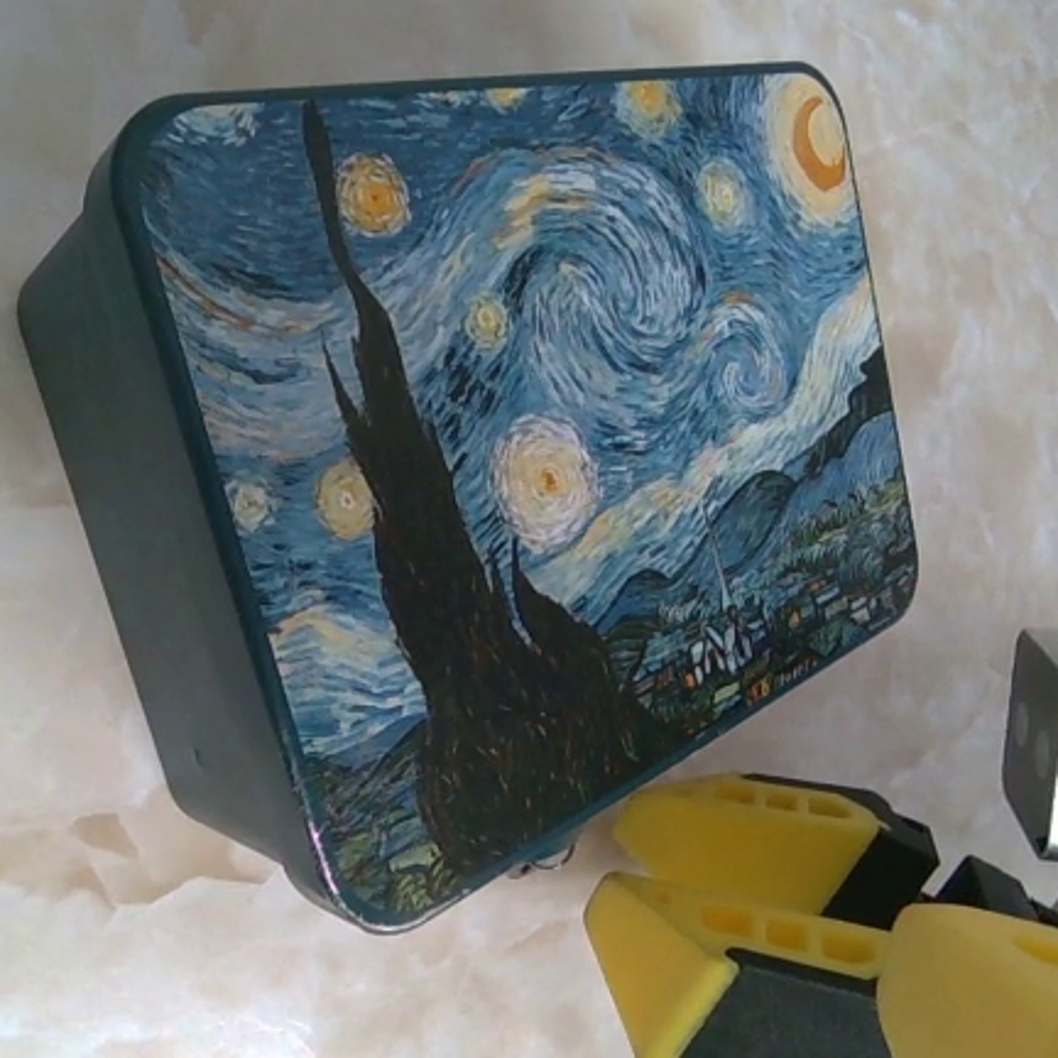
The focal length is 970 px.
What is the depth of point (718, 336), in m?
0.19
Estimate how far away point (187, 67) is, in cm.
21.0
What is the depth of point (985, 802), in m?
0.40
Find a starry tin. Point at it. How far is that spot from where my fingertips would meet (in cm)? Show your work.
Where the fingertips would meet: at (403, 947), depth ≈ 9.4 cm
Starry tin: at (468, 397), depth ≈ 15.8 cm
Ahead = object depth - fingertip depth = 15.8 - 9.4 = 6.4 cm
Right of the fingertips ≈ 1.1 cm
Down from the fingertips ≈ -6.7 cm
Total distance = sqrt(ahead^2 + right^2 + down^2) = sqrt(6.4^2 + 1.1^2 + (-6.7)^2) = 9.3 cm
